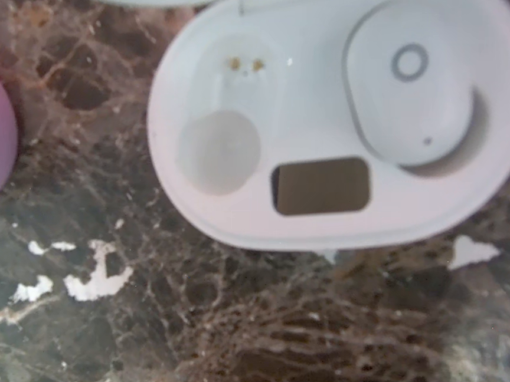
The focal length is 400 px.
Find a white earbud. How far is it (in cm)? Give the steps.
Pixel: (406, 79)
Endpoints: (382, 5), (435, 161)
Size in pixels = sqrt((435 - 382)**2 + (161 - 5)**2) = 165 px
Actual size ~ 2.2 cm
Distance = focal length * actual size / size in pixels = 400 * 2.2 / 165 = 5.3 cm
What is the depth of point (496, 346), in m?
0.080
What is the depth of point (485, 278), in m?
0.078
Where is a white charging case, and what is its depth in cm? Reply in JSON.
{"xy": [347, 86], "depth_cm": 6.0}
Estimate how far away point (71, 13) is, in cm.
9.1
